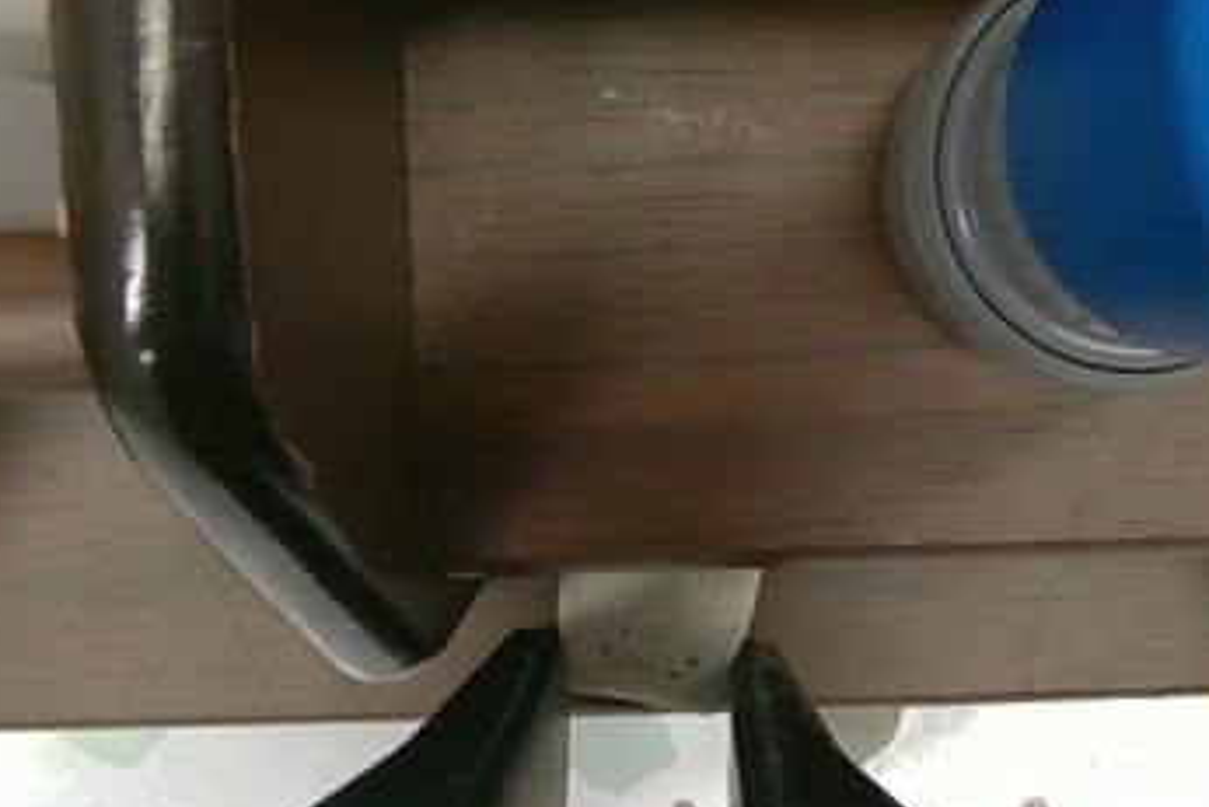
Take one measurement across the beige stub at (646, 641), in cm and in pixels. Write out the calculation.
Real size ≈ 1.8 cm
Endpoints: (564, 641), (742, 641)
Size in pixels = 742 - 564 = 178 px
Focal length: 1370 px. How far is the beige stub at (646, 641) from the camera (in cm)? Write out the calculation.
Depth = focal length · real size / size in pixels = 1370 · 1.8 / 178 = 13.9 cm
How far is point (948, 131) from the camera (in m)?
0.10
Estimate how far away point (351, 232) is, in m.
0.09
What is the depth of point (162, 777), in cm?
20.2
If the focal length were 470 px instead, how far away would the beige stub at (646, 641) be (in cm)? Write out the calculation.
Depth = focal length · real size / size in pixels = 470 · 1.8 / 178 = 4.8 cm
